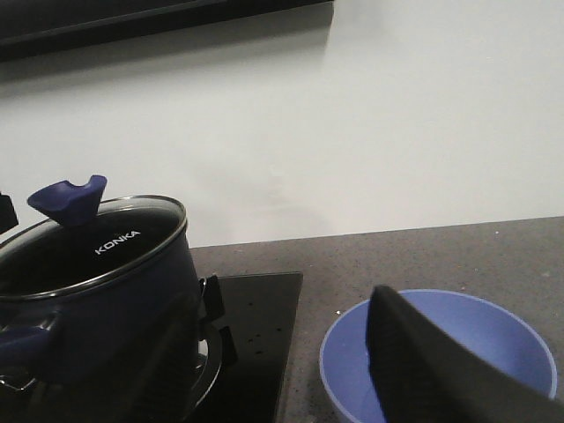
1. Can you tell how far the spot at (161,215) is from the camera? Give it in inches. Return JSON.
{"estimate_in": 14.8}
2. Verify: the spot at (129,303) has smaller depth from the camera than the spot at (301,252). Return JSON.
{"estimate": true}
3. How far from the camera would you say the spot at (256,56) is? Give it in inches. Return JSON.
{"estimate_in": 21.0}
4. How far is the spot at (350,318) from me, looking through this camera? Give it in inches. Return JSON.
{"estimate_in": 13.5}
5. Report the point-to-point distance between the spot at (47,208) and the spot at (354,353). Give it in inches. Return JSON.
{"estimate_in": 10.4}
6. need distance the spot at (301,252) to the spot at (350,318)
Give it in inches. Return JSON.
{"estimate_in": 9.9}
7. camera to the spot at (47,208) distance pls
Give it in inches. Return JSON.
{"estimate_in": 13.2}
